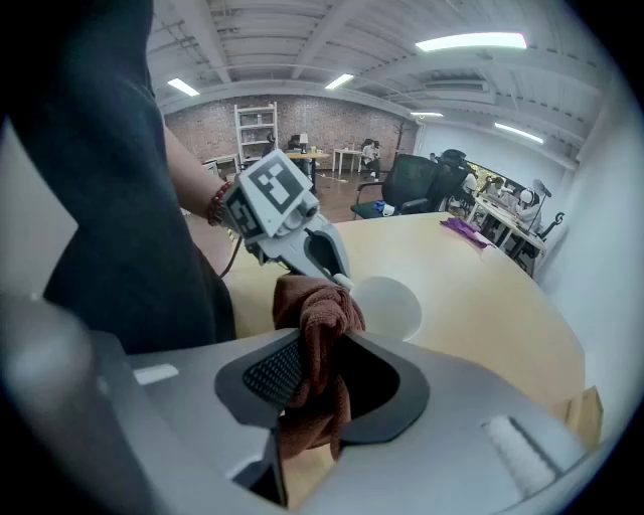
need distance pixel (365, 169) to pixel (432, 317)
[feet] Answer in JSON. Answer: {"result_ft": 16.4}
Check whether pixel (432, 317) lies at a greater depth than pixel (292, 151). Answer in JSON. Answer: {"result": false}
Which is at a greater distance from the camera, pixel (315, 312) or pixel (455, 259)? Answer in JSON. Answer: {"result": "pixel (455, 259)"}
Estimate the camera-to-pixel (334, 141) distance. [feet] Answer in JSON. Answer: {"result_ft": 12.6}
